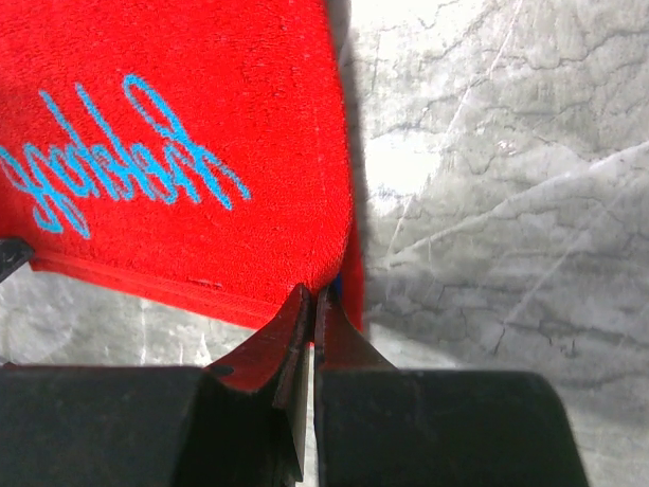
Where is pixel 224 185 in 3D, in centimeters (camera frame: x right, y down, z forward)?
(-3.5, -2.1, 14.8)

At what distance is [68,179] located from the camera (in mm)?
200

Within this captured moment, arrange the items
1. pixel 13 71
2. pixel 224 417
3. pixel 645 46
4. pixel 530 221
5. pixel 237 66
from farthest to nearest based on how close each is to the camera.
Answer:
1. pixel 13 71
2. pixel 237 66
3. pixel 530 221
4. pixel 645 46
5. pixel 224 417

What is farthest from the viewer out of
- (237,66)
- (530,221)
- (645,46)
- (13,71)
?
(13,71)

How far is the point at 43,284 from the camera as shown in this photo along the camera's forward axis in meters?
0.294

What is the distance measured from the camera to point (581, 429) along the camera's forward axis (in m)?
0.122

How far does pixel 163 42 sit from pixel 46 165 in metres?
0.113

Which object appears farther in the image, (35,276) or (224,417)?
(35,276)

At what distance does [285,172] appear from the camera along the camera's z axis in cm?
13.4

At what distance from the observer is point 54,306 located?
0.303 meters

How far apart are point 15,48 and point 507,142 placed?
19.7cm

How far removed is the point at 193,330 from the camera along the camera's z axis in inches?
8.42

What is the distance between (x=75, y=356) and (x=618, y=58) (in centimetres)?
37.1

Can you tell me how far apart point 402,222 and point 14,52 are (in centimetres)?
17.9

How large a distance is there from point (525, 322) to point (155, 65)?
14.3 cm

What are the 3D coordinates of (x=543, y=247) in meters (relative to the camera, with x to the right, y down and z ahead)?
(0.056, 0.001, 0.106)

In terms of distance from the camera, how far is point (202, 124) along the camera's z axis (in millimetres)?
141

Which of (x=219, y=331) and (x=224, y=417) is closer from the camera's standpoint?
(x=224, y=417)

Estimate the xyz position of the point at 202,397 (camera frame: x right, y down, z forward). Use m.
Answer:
(-0.010, 0.013, 0.034)

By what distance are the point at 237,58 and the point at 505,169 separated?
3.25 inches

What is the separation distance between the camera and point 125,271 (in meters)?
0.212

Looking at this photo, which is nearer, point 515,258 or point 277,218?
point 515,258

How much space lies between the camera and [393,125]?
0.369 ft
